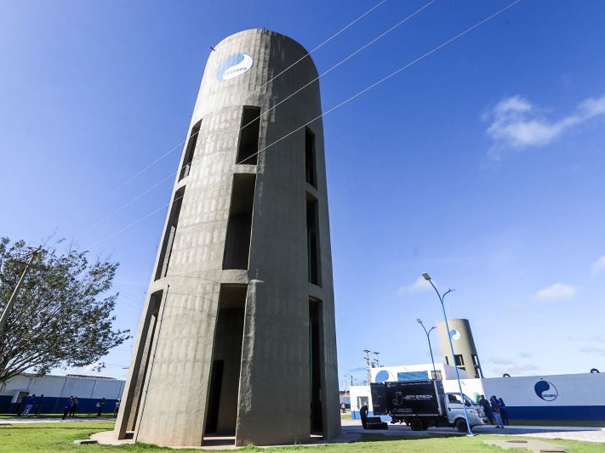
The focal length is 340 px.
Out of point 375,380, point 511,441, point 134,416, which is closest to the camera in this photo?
point 511,441

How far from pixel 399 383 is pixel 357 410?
70.7 ft

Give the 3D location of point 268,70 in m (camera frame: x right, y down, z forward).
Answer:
(-2.44, -11.06, 23.72)

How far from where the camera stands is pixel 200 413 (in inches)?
545

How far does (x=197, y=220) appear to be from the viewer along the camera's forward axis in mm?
18664

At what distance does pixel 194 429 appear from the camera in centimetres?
1360

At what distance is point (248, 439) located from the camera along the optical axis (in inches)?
543

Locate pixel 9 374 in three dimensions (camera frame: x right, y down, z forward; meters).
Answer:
(-24.18, 12.20, 27.24)

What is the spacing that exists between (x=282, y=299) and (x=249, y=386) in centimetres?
425

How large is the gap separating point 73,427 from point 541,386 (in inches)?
1400

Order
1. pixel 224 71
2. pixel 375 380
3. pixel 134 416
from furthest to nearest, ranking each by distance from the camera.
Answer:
pixel 375 380
pixel 224 71
pixel 134 416

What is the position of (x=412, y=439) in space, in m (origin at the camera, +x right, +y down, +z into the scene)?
(5.19, 10.14, 16.02)

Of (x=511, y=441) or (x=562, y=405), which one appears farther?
(x=562, y=405)

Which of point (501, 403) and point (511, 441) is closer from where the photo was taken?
point (511, 441)

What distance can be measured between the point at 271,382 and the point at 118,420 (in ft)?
25.9

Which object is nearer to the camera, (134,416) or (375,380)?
(134,416)

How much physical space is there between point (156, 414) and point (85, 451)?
355cm

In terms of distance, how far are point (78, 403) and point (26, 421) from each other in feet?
61.9

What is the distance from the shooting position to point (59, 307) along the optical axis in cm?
2822

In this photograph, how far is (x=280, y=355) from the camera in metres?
15.7

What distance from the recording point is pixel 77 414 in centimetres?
3896

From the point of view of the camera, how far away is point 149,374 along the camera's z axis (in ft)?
50.9

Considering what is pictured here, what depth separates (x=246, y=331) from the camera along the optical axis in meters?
15.4
